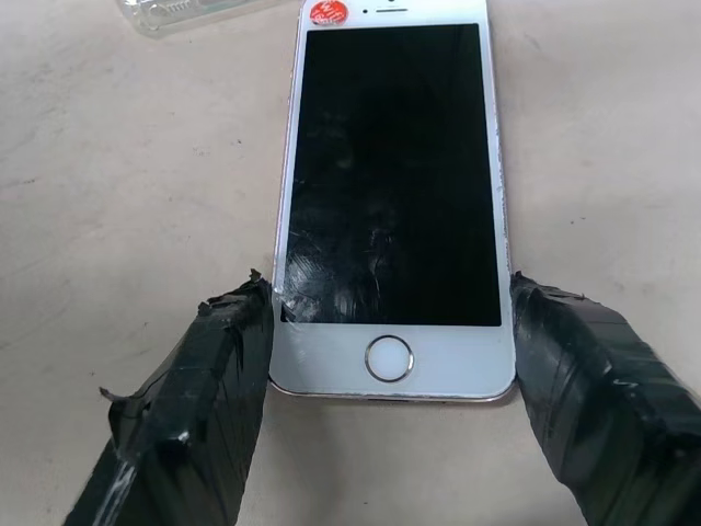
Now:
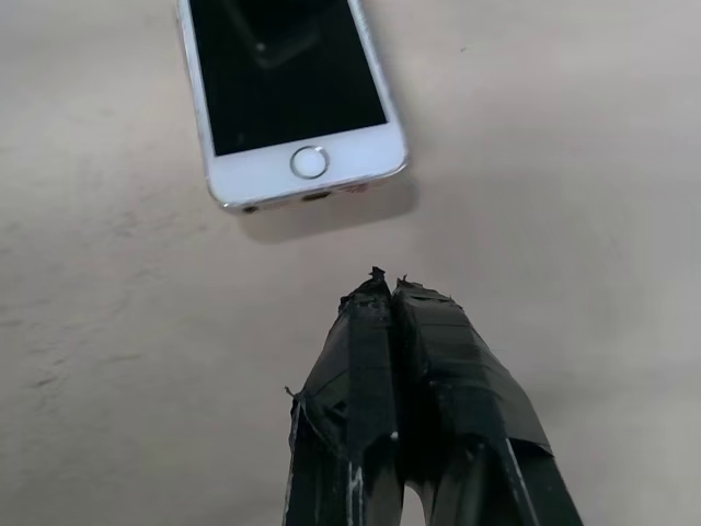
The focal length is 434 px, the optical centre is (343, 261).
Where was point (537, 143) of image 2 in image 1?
out of view
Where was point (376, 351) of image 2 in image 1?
on the gripper
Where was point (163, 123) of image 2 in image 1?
out of view
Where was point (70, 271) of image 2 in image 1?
out of view
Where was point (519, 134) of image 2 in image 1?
out of view
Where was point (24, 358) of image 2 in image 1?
out of view
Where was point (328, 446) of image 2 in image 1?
on the gripper
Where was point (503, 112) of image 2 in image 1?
out of view
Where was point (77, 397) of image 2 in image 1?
out of view
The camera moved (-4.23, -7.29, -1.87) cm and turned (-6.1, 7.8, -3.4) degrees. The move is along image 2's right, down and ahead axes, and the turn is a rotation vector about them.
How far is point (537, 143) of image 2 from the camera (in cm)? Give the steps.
In image 1: out of view, so can't triangulate
Estimated depth ≈ 13.3 cm
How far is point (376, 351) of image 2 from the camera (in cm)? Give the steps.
In image 1: it moves with the camera, so can't triangulate
Estimated depth ≈ 7.0 cm
